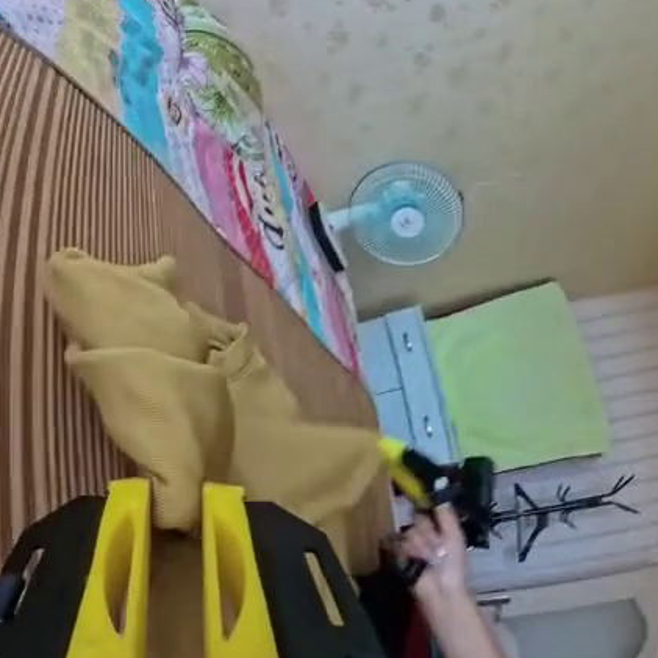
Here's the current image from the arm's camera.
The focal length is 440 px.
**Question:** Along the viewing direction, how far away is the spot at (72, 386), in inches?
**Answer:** 10.9 inches

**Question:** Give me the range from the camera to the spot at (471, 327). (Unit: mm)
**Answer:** 2816 millimeters

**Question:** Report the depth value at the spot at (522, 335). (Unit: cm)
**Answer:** 272.9 centimeters

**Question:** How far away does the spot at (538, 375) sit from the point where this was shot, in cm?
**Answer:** 262.6 centimeters

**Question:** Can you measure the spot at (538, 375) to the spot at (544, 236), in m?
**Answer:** 0.789 meters

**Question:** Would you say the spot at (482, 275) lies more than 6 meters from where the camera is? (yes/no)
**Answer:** No

